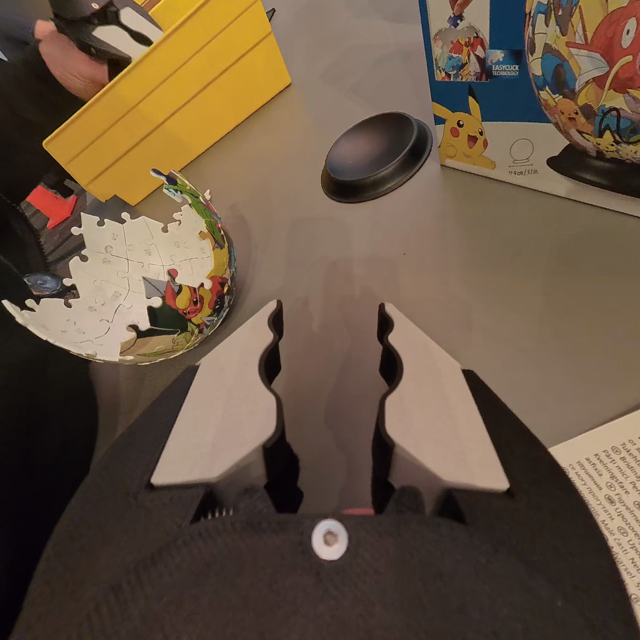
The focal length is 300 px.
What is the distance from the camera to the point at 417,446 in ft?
0.221

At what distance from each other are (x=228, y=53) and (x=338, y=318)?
0.348 meters

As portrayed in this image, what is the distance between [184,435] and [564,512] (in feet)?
0.265

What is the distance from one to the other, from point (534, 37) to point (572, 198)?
7.8 centimetres

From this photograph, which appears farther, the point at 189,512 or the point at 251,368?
the point at 251,368

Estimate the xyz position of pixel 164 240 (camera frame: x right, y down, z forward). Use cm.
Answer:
(-12.9, -6.5, 25.6)

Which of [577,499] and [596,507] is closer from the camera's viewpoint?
[577,499]

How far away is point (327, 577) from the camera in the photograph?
1.71 inches

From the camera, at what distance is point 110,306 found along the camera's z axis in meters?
0.238

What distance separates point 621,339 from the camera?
0.404 feet

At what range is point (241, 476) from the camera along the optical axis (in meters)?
0.065

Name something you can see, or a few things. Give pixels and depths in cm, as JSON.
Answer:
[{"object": "puzzle box", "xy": [575, 76], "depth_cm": 12.2}, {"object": "printed leaflet", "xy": [637, 510], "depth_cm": 9.8}, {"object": "partly built puzzle ball", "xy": [134, 281], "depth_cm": 25.5}, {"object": "black round stand", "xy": [376, 157], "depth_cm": 23.1}, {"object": "bin", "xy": [172, 87], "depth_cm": 35.0}]

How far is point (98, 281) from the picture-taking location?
0.240 metres

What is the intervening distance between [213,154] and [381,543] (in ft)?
1.476

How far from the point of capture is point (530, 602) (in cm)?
4.0

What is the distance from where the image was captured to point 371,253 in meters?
0.206

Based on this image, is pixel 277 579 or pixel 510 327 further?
pixel 510 327

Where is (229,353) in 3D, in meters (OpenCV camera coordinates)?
(-0.029, 0.011, 0.098)
